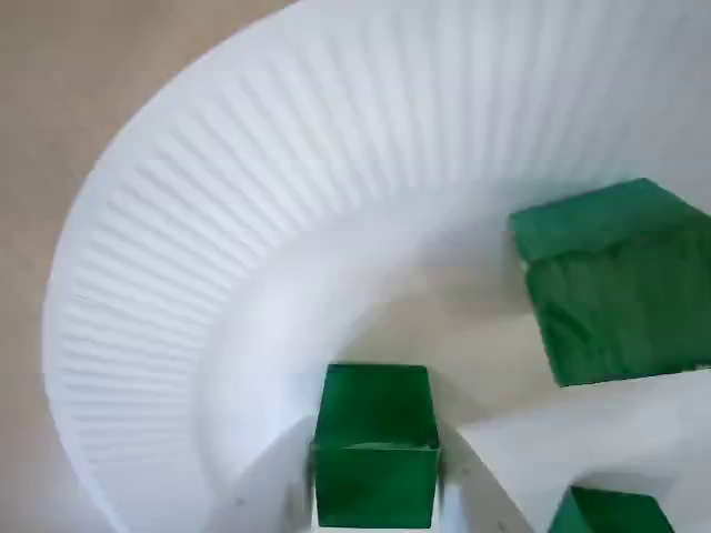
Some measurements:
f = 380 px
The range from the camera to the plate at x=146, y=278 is 8.1 cm.
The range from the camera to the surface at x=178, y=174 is 7.2 cm.
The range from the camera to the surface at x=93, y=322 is 8.5 cm.
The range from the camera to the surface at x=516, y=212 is 7.1 cm.
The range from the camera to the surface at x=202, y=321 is 8.6 cm.
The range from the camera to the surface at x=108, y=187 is 7.3 cm.
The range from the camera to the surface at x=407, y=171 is 6.8 cm.
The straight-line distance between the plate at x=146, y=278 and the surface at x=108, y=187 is 1.9 cm.
